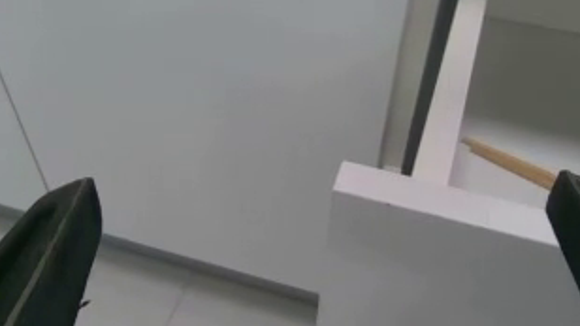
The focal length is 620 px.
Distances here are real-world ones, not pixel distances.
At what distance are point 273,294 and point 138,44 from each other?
414 millimetres

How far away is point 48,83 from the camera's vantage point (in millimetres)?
613

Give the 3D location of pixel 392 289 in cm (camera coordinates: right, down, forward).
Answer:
(4.7, 5.8, 28.0)

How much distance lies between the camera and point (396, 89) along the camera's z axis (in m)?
0.501

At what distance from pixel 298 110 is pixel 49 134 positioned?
0.296 metres

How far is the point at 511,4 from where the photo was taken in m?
0.631

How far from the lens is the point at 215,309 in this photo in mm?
813

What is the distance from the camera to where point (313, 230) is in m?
0.649

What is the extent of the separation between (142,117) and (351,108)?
214 mm

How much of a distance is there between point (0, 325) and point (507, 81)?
22.00 inches

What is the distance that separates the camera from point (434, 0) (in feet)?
1.461

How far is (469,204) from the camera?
0.249 meters

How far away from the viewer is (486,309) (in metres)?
0.272

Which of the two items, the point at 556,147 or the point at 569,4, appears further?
the point at 569,4

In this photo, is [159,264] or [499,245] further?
[159,264]

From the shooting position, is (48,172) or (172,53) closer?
(172,53)

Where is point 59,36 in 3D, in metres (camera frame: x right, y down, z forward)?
(-0.210, -0.114, 0.566)

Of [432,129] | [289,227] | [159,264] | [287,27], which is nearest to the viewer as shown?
[432,129]

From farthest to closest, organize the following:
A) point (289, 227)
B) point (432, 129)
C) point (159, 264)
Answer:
point (159, 264)
point (289, 227)
point (432, 129)

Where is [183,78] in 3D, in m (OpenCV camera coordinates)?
(-0.095, -0.075, 0.555)

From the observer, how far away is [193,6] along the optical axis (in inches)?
19.69

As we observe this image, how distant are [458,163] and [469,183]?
0.024m

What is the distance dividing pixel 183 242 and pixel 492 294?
519 millimetres
